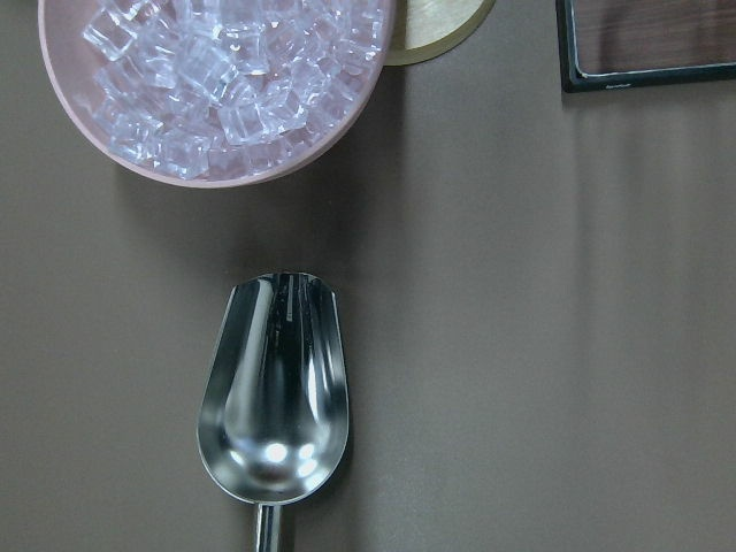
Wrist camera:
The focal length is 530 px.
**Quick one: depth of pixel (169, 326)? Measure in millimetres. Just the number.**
382

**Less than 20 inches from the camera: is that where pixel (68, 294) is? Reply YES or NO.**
YES

